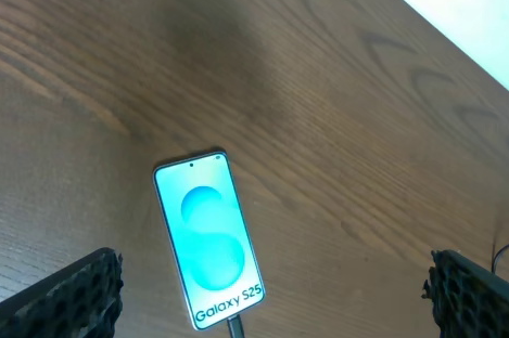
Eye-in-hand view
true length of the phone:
15 centimetres
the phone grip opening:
7 centimetres
